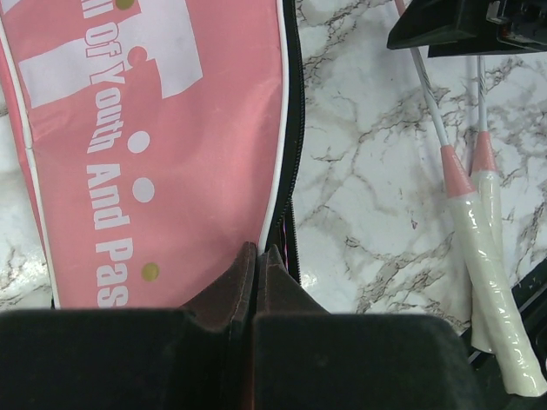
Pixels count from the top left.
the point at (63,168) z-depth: 7 inches
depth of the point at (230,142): 6 inches
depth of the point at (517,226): 14 inches
